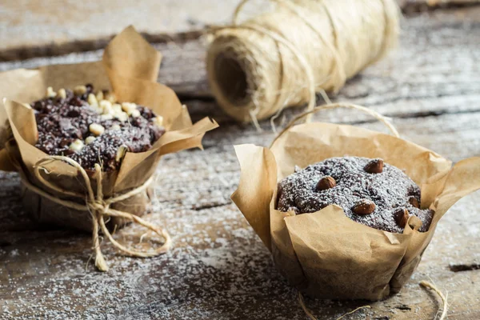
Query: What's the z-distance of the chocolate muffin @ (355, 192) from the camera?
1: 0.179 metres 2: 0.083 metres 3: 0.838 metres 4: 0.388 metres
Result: 4
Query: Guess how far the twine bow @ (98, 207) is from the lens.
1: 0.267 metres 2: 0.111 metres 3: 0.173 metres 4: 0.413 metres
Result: 4
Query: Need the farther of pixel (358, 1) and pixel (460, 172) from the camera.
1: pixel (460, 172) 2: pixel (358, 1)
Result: 2
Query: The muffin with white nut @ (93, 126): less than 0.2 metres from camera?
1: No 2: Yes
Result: 1
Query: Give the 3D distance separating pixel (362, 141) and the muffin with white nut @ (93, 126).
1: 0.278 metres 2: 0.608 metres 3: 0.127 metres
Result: 3
